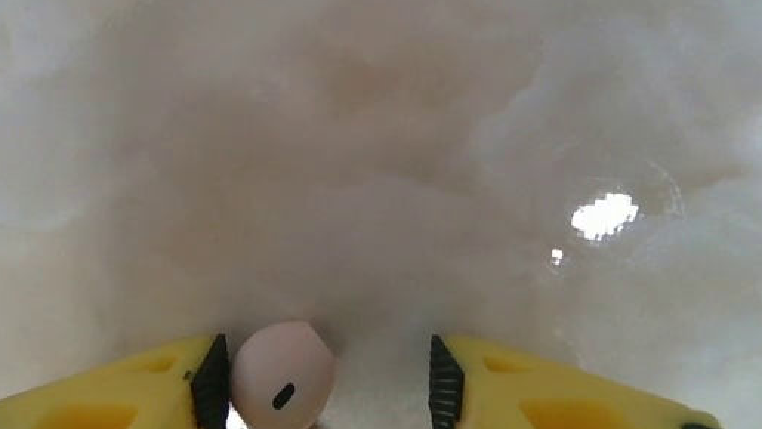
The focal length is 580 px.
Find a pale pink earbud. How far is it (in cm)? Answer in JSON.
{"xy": [286, 367], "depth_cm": 8.5}
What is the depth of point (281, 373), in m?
0.085
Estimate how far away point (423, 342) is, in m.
0.091
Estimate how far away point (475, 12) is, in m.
0.081
